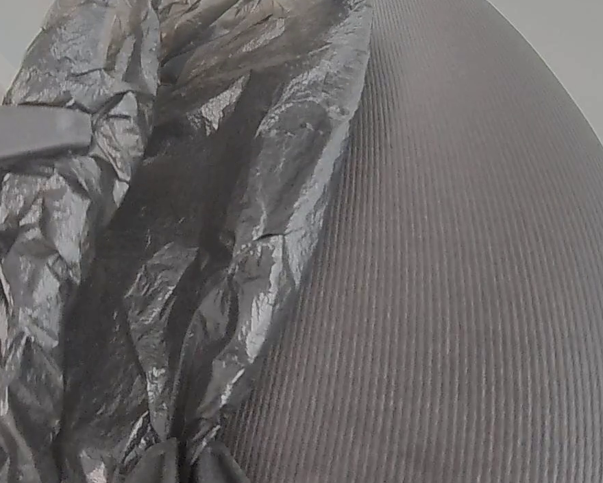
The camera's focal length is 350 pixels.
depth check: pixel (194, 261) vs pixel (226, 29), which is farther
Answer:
pixel (226, 29)
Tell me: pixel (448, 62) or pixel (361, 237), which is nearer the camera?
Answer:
pixel (361, 237)
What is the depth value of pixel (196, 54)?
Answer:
6.3 in
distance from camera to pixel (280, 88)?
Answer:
5.1 in
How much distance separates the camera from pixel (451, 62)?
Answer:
6.3 in
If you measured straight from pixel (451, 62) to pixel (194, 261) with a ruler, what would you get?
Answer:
5.9 in
